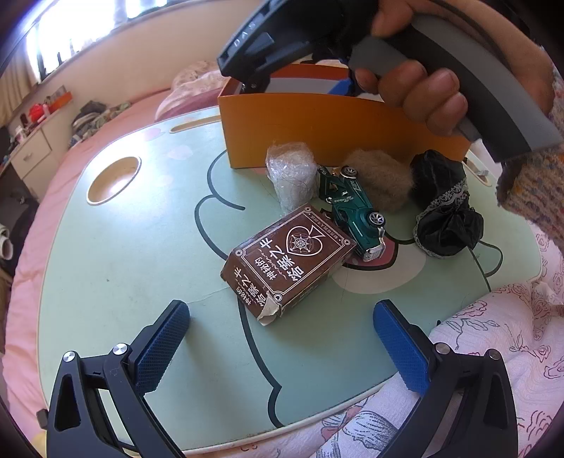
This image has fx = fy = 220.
Query: Which way does the furry toy have to go in the picture to reach the brown box at pixel (273, 269)? Up or down?
Result: down
Query: Which way, left or right, should the brown box at pixel (273, 269) be dragged across the image to reach the furry toy?
Result: right
Query: Image-space vertical direction needed to move the orange box at pixel (333, 124) onto the brown box at pixel (273, 269): up or down?
Result: down
Query: if the fingers only open to 5.3 cm, is the brown box at pixel (273, 269) too wide for them?
Result: no
